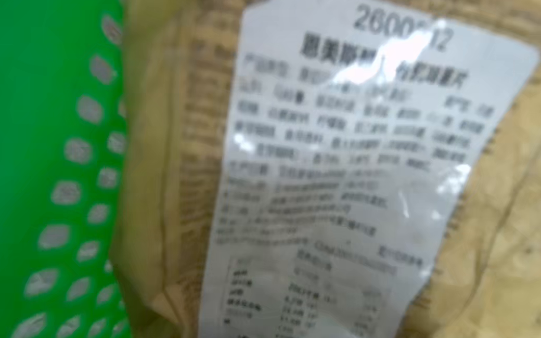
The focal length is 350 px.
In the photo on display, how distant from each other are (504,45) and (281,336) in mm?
81

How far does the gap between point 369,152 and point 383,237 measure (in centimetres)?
2.0

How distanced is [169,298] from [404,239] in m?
0.060

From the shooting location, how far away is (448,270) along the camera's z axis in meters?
0.079

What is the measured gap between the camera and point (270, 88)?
7.0 centimetres

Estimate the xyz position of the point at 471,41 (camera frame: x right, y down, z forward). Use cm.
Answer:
(3.8, -2.3, 6.1)

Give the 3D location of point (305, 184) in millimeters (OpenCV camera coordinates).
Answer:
(8, 3, 78)

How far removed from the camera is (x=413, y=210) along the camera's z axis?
0.078 m

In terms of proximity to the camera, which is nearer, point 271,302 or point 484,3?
point 484,3

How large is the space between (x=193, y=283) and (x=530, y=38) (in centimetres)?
9.0

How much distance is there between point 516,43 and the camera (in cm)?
6.0

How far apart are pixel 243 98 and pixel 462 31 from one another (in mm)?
44

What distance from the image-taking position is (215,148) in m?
0.076

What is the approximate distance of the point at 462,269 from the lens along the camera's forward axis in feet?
0.261

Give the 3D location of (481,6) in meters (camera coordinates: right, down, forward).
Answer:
(0.039, -0.028, 0.059)

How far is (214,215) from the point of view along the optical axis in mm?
83

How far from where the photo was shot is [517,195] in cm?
7.4

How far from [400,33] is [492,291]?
2.62 inches

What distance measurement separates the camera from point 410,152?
73 mm
